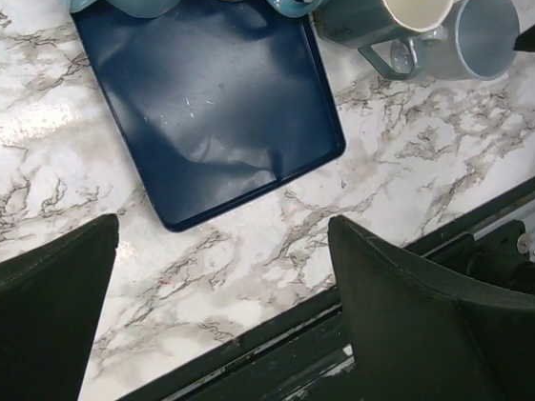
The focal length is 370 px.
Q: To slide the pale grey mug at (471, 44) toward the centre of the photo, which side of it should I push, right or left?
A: Right.
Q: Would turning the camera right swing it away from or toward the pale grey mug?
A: Toward.
